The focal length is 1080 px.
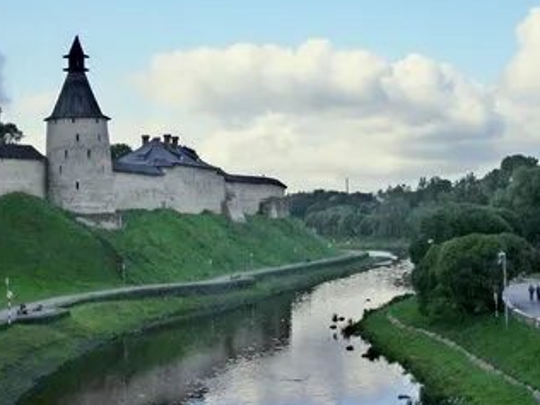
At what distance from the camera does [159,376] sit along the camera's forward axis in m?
47.8

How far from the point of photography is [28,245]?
261 feet

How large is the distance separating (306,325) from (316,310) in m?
9.74

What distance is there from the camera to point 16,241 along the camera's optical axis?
3134 inches

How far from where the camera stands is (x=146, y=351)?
55.6 meters

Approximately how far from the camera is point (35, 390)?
44.2 metres

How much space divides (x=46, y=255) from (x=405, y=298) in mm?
26272

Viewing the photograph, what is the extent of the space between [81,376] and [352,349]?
49.6ft

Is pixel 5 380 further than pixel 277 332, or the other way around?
pixel 277 332

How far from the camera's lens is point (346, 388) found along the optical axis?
145 feet

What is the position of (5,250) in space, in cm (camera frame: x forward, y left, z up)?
(7751, 1879, -337)

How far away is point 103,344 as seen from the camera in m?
57.3

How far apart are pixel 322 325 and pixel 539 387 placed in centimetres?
3099

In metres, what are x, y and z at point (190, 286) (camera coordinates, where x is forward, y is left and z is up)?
(79.40, 5.79, -6.09)

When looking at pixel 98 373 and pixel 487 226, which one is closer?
pixel 98 373

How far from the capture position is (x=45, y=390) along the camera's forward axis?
145ft

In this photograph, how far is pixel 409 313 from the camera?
204 feet

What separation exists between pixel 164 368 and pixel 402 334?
514 inches

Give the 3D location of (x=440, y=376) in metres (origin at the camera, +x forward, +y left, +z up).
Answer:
(43.88, -6.90, -7.04)

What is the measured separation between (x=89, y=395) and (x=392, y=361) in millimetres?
15331
